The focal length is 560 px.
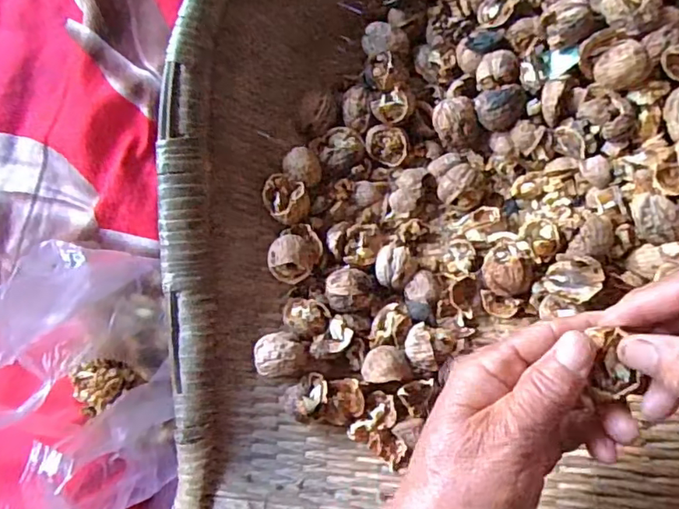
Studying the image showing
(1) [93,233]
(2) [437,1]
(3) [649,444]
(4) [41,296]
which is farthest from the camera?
(1) [93,233]

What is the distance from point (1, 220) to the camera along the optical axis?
0.508m

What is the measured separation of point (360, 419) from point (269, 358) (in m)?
0.071

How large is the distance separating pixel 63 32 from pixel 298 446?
40.2cm

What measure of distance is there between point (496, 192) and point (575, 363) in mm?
194

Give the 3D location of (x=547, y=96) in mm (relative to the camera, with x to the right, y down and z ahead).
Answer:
(139, -106, 371)

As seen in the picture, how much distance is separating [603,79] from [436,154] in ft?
0.414

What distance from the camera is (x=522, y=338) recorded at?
0.823 ft

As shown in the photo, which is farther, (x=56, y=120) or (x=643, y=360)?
(x=56, y=120)

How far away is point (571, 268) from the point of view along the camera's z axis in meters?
0.334

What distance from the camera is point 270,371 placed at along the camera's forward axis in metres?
0.370

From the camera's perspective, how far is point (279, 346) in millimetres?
366

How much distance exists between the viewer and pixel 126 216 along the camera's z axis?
467mm

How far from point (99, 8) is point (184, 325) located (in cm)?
29.5

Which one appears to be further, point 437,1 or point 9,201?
point 9,201

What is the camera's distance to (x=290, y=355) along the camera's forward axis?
0.364 meters

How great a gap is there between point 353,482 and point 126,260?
243 mm

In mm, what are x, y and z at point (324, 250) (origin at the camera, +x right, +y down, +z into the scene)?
(-11, -3, 406)

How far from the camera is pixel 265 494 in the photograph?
0.359 m

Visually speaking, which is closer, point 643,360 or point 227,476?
point 643,360

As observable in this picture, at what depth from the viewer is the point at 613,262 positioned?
0.342 m

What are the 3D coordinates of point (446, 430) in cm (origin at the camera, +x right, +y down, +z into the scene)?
(4.5, 7.4, 23.4)

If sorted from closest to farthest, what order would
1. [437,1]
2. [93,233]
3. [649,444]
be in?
[649,444]
[437,1]
[93,233]
